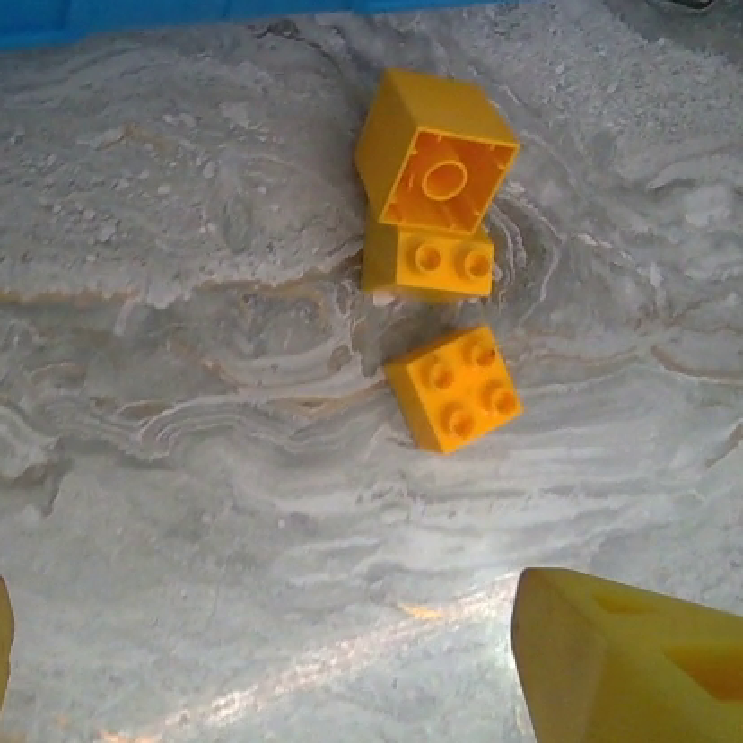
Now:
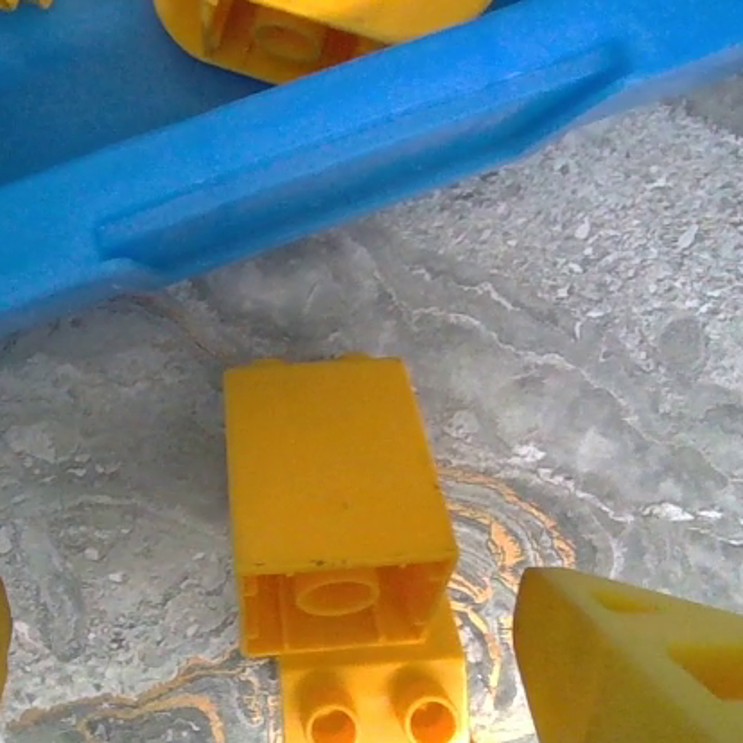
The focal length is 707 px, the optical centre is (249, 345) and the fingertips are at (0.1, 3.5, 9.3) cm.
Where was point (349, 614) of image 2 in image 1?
[443, 201]
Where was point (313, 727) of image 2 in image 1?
[419, 253]
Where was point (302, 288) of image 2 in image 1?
[405, 62]
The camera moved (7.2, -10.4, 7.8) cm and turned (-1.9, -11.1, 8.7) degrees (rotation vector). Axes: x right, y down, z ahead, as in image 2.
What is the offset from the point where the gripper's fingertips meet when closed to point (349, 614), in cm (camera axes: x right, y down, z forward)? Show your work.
In image 1: (443, 201)
Lens distortion: small
Without the rotation = (443, 201) rotated by (1.9, 11.1, -8.7) degrees = (574, 124)
Shift in y = 124 − 614 = -490 px
Pixels from centre = 124 − 345 = -221 px
Depth = (focal length × move down − pixels from centre × move ahead) / shift = (707 × (-10.4) − (-221) × 7.8) / (-490) = (-7352.8 − (-1723.8)) / (-490) = -5629 / (-490) = 11.5 cm
Right of the camera = (x − centre x) × depth / focal length = (349 − 249) × 11.5 / 707 = 1.6 cm
Down from the camera = (y − centre y) × depth / focal length = (614 − 345) × 11.5 / 707 = 4.4 cm
From the fingertips = (right, down, depth) − fingertips = (1.6, 4.4, 11.5) − (0.1, 3.5, 9.3) = (1.5, 0.9, 2.2) cm
Between the fingers? no
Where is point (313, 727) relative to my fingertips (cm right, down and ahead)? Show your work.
In image 1: (419, 253)
Lens distortion: small
Without the rotation = (419, 253) rotated by (1.9, 11.1, -8.7) degrees = (554, 185)
Shift in y = 185 − 727 = -542 px
Pixels from centre = 185 − 345 = -160 px
Depth = (focal length × move down − pixels from centre × move ahead) / shift = (707 × (-10.4) − (-160) × 7.8) / (-542) = (-7352.8 − (-1248)) / (-542) = -6104.8 / (-542) = 11.3 cm
Right of the camera = (x − centre x) × depth / focal length = (313 − 249) × 11.3 / 707 = 1.0 cm
Down from the camera = (y − centre y) × depth / focal length = (727 − 345) × 11.3 / 707 = 6.1 cm
From the fingertips = (right, down, depth) − fingertips = (1.0, 6.1, 11.3) − (0.1, 3.5, 9.3) = (0.9, 2.6, 2.0) cm
Between the fingers? no
